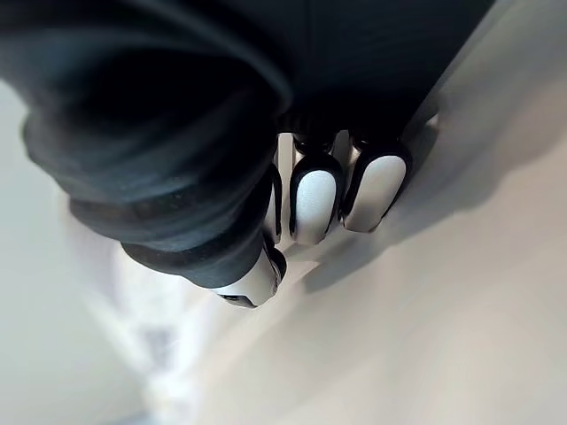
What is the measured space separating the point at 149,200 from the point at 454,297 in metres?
0.101

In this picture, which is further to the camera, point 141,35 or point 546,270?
point 546,270

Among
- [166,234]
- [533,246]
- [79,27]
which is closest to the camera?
[79,27]

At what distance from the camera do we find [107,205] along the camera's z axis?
0.198ft

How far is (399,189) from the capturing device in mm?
106

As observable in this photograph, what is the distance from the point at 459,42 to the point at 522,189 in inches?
2.14

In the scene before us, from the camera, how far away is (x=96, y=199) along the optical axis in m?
0.060

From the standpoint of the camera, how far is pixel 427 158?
0.107 metres

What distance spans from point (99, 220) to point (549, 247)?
0.124 metres

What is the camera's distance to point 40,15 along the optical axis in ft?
0.125

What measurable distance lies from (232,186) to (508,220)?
0.091m

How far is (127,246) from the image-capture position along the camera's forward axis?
0.224 feet

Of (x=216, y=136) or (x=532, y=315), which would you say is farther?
(x=532, y=315)

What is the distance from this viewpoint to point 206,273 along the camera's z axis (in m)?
0.070

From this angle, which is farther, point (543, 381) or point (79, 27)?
point (543, 381)

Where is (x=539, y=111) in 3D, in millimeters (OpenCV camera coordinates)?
(86, -36, 86)

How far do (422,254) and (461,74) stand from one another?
72 millimetres

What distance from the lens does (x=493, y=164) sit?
0.092m

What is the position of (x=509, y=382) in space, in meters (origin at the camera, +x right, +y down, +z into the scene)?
(0.071, 0.048, 0.080)

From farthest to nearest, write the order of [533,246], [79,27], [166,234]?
[533,246] → [166,234] → [79,27]

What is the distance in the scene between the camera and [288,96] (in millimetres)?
66

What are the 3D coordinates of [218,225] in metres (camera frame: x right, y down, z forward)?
(-0.013, 0.001, 0.062)

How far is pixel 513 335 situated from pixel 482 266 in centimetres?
2.2
